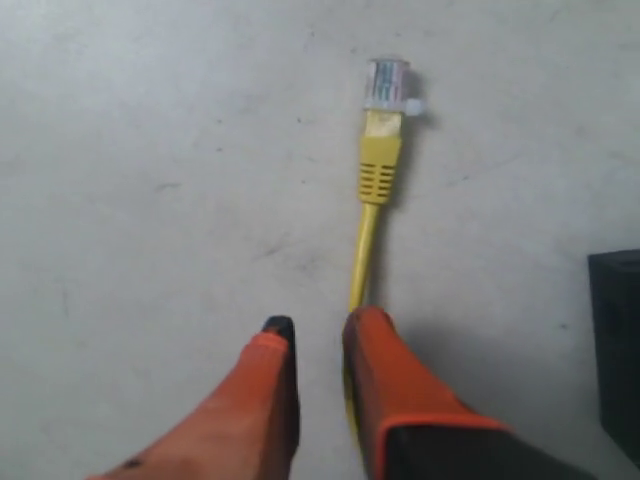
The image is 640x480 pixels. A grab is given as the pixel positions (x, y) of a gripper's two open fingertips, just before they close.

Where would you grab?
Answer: [[333, 156], [424, 165]]

